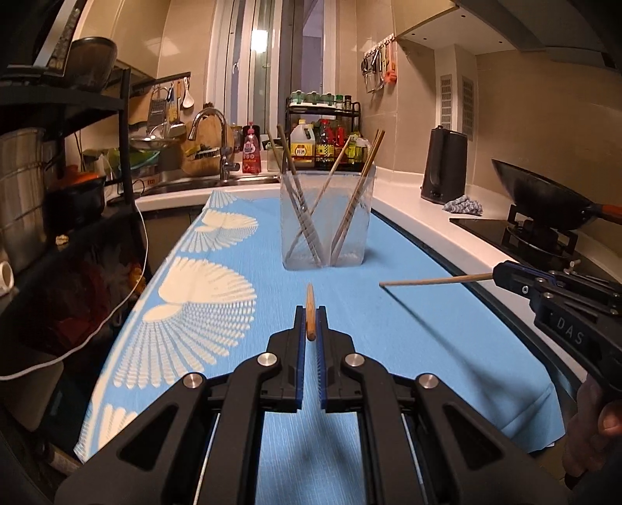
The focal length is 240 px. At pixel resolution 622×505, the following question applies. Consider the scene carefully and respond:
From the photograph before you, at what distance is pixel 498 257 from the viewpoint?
325 mm

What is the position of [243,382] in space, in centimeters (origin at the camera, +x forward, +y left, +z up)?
(6.3, 2.1, -3.9)

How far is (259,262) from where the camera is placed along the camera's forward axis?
0.41 meters

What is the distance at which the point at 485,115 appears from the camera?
702 millimetres

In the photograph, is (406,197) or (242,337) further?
(406,197)

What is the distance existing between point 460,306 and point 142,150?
1321 mm

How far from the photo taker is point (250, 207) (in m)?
0.66

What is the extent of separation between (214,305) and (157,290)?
0.10m

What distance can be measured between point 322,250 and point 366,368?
32.4 centimetres

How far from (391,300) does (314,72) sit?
1.45 meters

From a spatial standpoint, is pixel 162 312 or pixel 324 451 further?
pixel 162 312

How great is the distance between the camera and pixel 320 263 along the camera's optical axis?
0.40 meters

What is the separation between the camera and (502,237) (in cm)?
40.8

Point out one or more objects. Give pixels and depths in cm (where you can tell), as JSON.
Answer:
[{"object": "desk", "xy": [388, 330], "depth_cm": 26.0}, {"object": "clear holder", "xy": [327, 222]}]

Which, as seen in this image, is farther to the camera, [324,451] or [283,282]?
[283,282]

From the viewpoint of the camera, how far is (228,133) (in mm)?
1094

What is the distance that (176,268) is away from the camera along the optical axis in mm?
355

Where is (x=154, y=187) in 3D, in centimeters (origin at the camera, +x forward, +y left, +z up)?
(101.1, 81.8, 34.5)
